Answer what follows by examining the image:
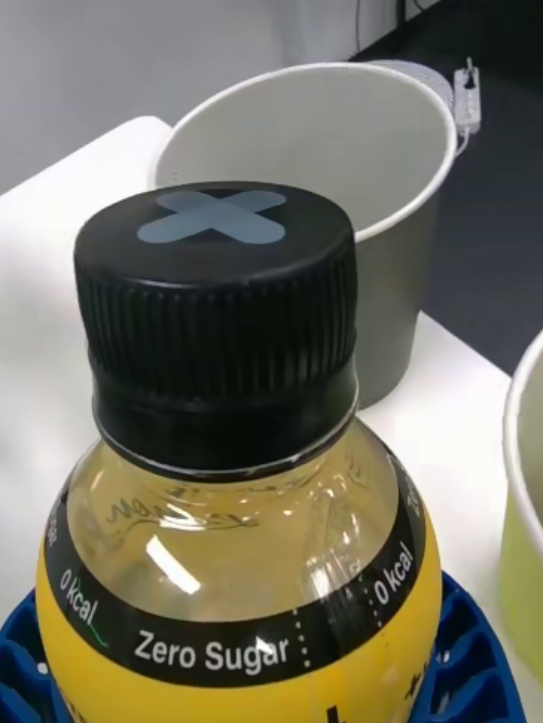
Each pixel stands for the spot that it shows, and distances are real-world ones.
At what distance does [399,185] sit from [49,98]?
1.460m

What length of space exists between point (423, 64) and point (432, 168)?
2009mm

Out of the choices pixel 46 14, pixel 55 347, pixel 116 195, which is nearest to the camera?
pixel 55 347

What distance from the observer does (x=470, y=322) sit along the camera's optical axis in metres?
1.456

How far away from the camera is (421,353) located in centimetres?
55.8

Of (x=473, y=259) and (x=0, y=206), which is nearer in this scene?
(x=0, y=206)

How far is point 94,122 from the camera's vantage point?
173.8 cm

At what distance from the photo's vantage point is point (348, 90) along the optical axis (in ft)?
1.500

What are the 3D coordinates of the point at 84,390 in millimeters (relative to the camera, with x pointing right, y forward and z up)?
(-196, 604, -30)

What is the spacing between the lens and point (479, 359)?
0.543 metres

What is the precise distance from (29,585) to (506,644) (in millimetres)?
380

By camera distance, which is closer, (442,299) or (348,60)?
(442,299)

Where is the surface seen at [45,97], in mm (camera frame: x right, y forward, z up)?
(-627, 1599, 733)

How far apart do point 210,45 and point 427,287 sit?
1041 millimetres

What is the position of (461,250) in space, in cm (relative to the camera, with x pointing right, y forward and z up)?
(51.0, 159.6, 29.7)

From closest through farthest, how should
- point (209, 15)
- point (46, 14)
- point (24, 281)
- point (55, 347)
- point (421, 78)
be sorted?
point (55, 347)
point (24, 281)
point (46, 14)
point (209, 15)
point (421, 78)

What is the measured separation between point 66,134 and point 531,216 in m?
1.344

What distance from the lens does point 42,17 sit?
147.8 centimetres

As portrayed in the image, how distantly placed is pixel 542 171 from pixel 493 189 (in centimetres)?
15.3

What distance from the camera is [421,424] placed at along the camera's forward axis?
20.24 inches

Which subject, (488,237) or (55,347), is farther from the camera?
(488,237)

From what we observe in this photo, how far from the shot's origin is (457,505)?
1.534 feet

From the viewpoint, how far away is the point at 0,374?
0.638 meters
